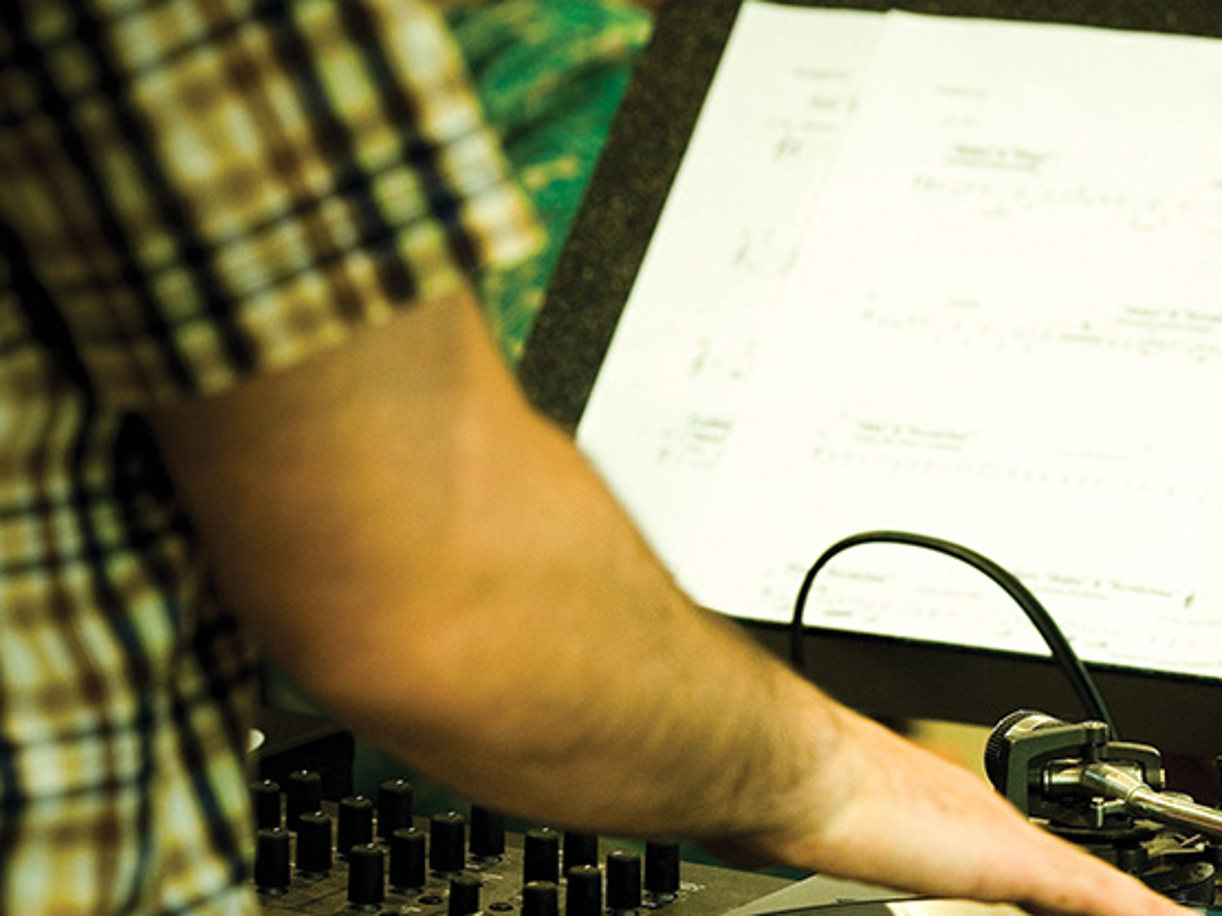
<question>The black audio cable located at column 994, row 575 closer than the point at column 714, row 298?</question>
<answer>yes</answer>
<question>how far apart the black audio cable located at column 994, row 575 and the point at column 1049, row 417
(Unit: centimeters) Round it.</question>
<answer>~21 cm</answer>
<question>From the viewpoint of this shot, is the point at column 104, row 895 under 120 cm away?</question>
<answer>yes</answer>
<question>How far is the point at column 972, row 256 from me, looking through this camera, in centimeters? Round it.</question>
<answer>~157 cm</answer>
